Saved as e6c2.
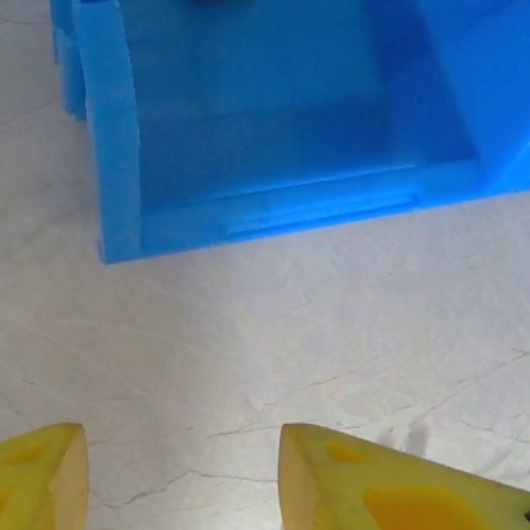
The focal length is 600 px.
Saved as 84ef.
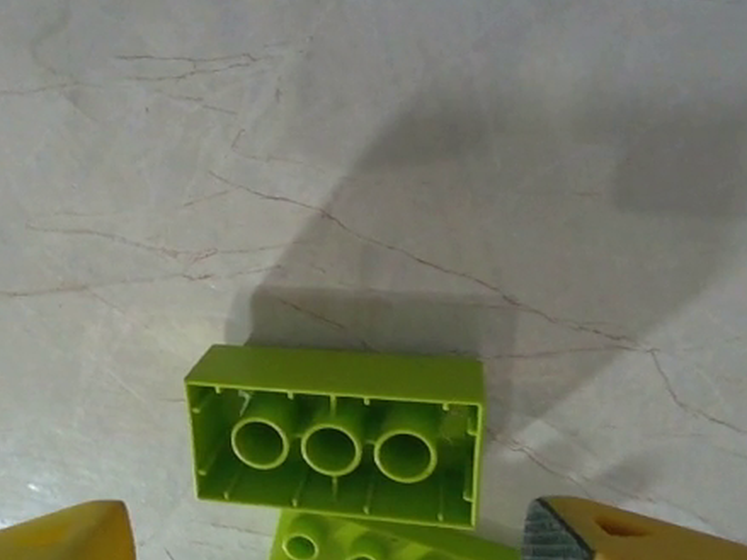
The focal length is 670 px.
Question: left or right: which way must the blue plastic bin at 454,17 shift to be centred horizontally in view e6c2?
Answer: left

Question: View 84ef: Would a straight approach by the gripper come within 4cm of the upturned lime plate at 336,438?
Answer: yes

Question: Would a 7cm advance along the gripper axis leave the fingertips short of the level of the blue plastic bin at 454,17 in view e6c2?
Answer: yes

